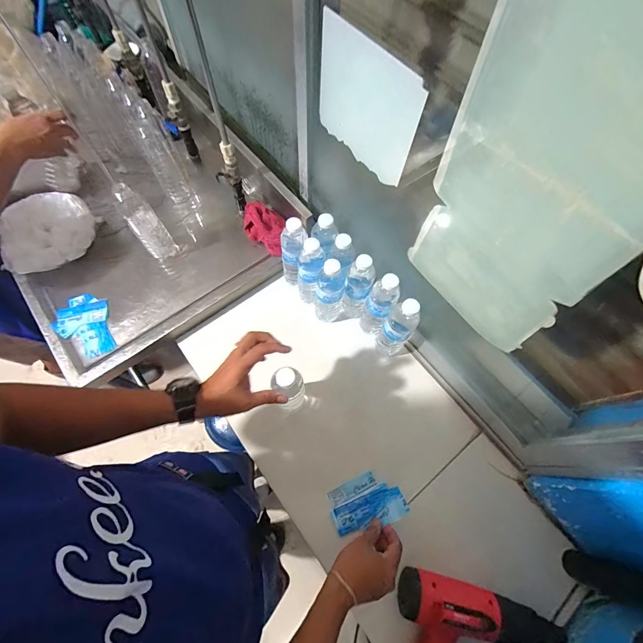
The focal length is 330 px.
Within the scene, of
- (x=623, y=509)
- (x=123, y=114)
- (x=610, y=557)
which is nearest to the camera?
(x=623, y=509)

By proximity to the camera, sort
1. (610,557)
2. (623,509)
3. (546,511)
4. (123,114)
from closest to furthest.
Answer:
(623,509) < (610,557) < (546,511) < (123,114)

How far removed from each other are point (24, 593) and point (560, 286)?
0.54m

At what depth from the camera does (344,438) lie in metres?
0.71

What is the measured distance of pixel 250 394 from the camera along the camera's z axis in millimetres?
505

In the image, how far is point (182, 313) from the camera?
0.73 m

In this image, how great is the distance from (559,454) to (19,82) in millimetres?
1576

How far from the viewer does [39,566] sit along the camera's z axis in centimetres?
20.1

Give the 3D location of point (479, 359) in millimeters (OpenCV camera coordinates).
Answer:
(346, 83, 721)

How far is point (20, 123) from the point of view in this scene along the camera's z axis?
23.75 inches

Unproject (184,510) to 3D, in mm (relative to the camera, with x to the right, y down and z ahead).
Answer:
(-159, 219, 383)

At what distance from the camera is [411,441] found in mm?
700

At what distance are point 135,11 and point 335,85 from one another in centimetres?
91.4

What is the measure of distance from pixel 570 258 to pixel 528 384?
19.30 inches

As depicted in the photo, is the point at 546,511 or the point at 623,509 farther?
the point at 546,511

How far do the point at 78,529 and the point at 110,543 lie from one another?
1.21 inches

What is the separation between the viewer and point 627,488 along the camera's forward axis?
0.46m

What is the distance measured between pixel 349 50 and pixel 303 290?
1.420 feet

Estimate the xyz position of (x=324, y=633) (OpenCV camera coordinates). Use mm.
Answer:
(4, 405, 427)

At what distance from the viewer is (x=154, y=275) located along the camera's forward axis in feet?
2.54

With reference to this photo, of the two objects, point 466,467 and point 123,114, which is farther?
point 123,114

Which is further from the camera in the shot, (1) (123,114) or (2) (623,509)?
(1) (123,114)

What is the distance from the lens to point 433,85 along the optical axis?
2.123ft
